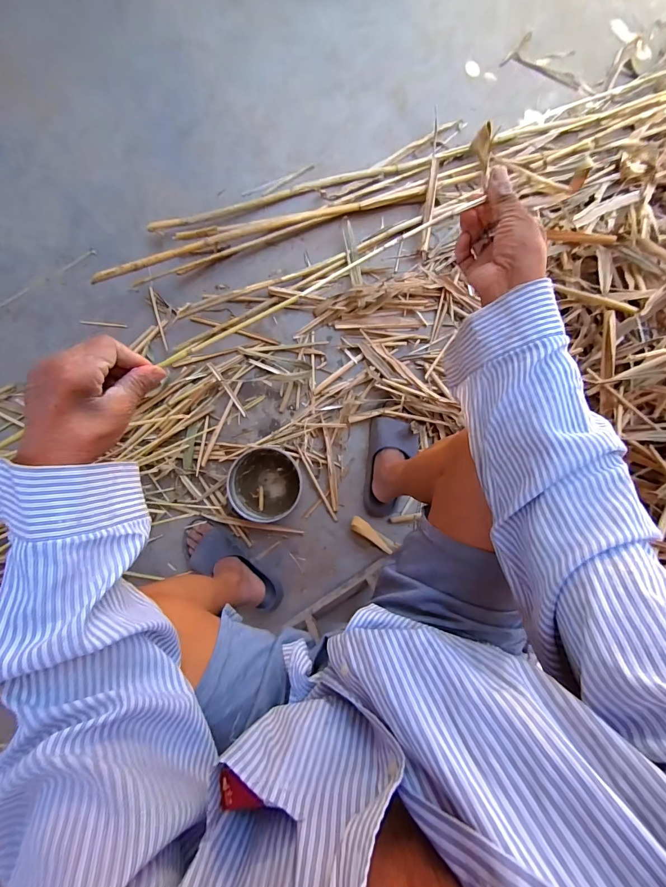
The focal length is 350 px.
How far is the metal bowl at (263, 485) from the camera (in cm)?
78.9
